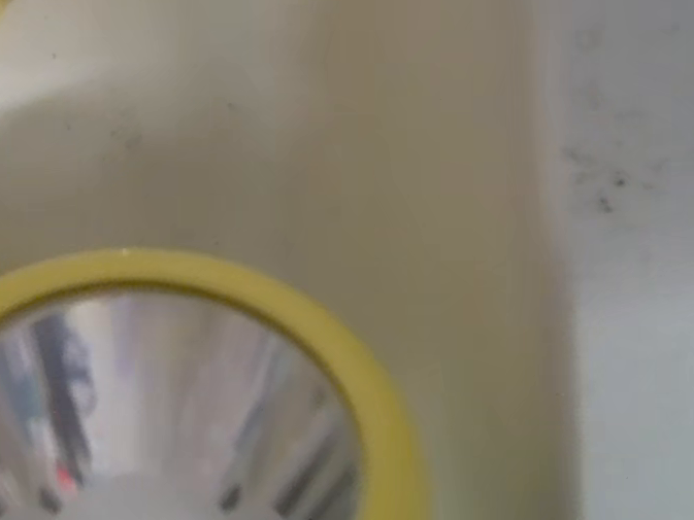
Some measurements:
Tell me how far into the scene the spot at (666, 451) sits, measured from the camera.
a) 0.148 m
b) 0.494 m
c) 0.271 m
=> a
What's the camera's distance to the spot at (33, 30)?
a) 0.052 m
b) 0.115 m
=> b
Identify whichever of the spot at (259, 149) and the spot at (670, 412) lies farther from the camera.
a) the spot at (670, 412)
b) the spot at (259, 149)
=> a
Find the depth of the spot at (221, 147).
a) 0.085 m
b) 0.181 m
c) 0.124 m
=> c
